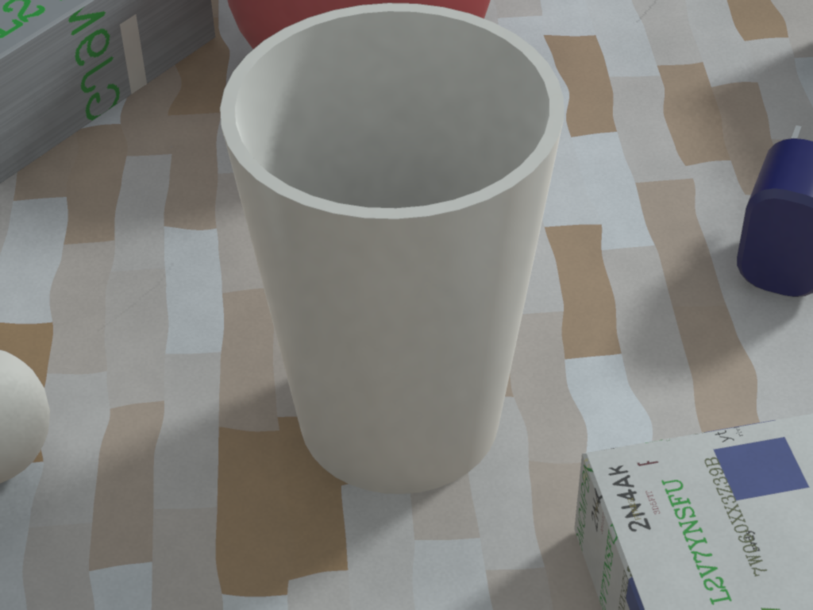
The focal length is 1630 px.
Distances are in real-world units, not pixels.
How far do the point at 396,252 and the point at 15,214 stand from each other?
17.9 centimetres

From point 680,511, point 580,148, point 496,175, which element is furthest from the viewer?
point 580,148

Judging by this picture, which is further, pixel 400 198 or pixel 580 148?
pixel 580 148

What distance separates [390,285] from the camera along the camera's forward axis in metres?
0.327

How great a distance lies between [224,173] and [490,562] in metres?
0.155

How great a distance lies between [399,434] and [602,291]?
0.092m

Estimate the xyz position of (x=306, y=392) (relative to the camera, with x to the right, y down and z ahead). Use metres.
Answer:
(-0.023, 0.020, 0.372)

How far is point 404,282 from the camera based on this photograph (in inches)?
12.86

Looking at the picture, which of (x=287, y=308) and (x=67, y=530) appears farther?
(x=67, y=530)

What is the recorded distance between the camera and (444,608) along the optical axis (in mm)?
366

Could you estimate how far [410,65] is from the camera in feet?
1.206

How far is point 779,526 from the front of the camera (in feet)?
1.131

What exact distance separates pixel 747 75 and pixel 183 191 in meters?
0.176

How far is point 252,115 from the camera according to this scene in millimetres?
349

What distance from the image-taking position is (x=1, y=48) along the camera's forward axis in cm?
44.9

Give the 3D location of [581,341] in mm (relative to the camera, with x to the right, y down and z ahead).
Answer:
(45, 9, 423)

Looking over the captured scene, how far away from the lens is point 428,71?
368mm
